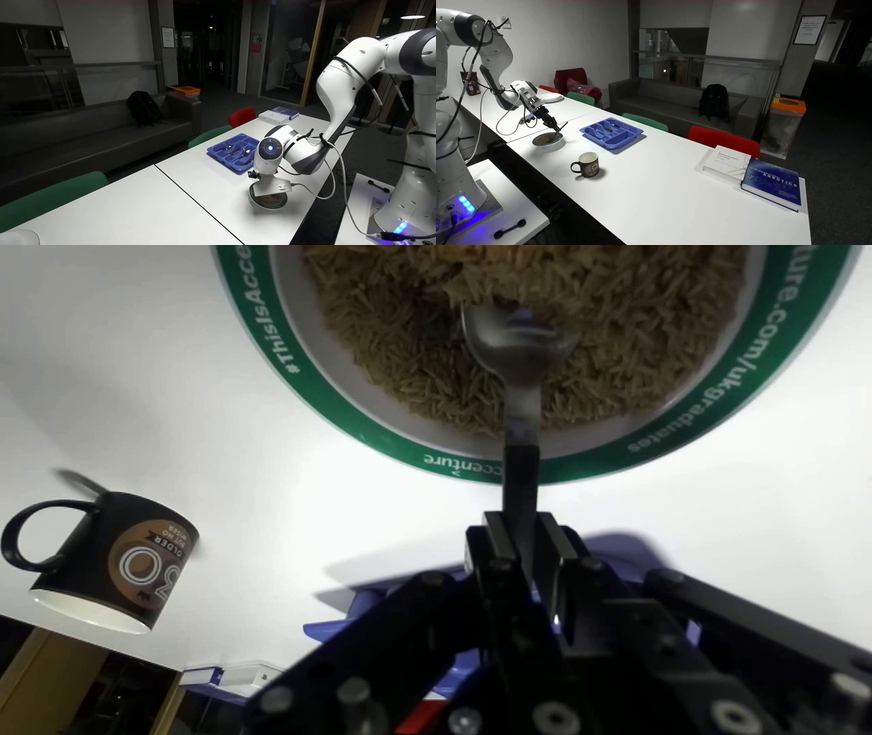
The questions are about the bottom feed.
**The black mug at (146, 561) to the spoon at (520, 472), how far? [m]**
Taking depth into account, the black mug at (146, 561) and the spoon at (520, 472) are 0.336 m apart.

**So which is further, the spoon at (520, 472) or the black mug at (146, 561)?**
Out of the spoon at (520, 472) and the black mug at (146, 561), the one further from the camera is the black mug.

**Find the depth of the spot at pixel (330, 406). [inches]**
In camera coordinates, the spot at pixel (330, 406) has a depth of 6.9 in.

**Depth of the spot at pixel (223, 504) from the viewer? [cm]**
From the lens, the spot at pixel (223, 504) is about 36.8 cm away.

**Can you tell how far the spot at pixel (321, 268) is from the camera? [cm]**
The spot at pixel (321, 268) lies at roughly 14.1 cm from the camera.

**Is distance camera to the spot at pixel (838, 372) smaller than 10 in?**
Yes

